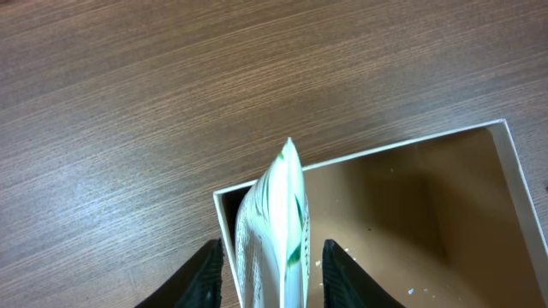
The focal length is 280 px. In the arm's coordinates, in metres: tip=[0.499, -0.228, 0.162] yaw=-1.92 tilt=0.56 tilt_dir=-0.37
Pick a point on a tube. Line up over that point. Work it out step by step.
Tube: pixel (274, 213)
Spot straight below the gripper: (271, 253)
Gap right in the image ≈ 0.000 m
Gap up in the image ≈ 0.015 m
Image right, in the arm's axes = (cos(yaw), sin(yaw)) = (cos(-1.92), sin(-1.92)) = (-0.342, -0.940)
Image up, in the arm's axes = (-sin(yaw), cos(yaw)) = (0.940, -0.342)
Move = gap right × image right + gap up × image up = 0.000 × (-0.342, -0.940) + 0.015 × (0.940, -0.342) = (0.014, -0.005) m
Goal = tip + move = (0.499, -0.228) + (0.014, -0.005) = (0.513, -0.233) m
Length of the move = √(0.014² + (-0.005)²) = 0.015 m
Lined up before the move (within 0.02 m)? 0.015 < 0.02, so yes
